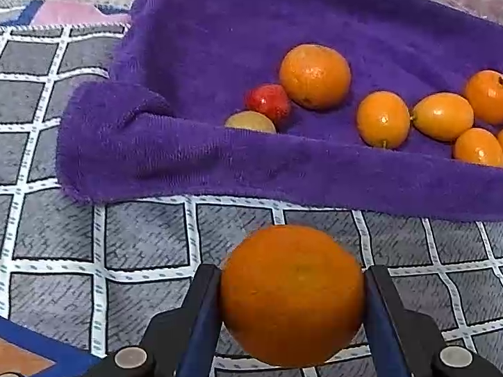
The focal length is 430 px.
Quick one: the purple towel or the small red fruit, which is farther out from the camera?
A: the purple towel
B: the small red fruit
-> A
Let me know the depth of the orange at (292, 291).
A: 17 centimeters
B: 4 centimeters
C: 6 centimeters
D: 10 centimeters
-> D
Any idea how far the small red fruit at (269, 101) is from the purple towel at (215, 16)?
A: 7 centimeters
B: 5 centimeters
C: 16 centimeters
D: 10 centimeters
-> D
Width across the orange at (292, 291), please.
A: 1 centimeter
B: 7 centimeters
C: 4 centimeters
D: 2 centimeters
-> C
